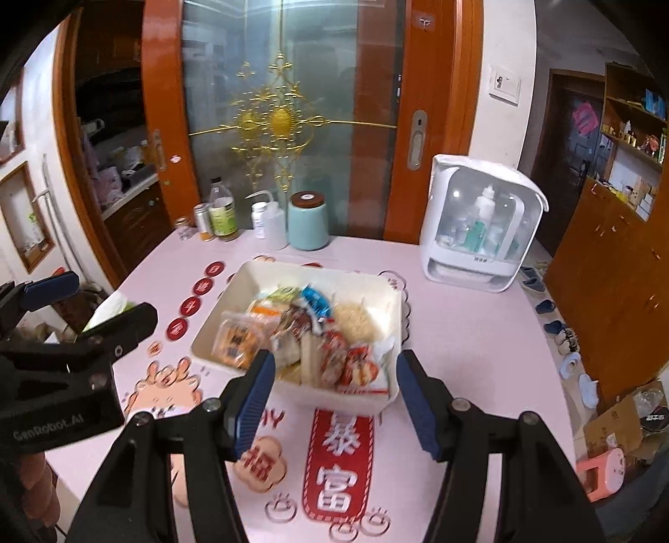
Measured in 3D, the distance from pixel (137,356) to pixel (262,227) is 17.7 inches.
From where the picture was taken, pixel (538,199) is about 15.5 inches away.
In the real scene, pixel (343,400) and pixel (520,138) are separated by 28.5 inches, point to point.
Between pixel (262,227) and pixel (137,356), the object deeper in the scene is pixel (262,227).
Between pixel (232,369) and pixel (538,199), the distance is 25.7 inches.
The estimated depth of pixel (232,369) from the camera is 12.6 inches.
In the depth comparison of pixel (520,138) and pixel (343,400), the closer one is pixel (343,400).
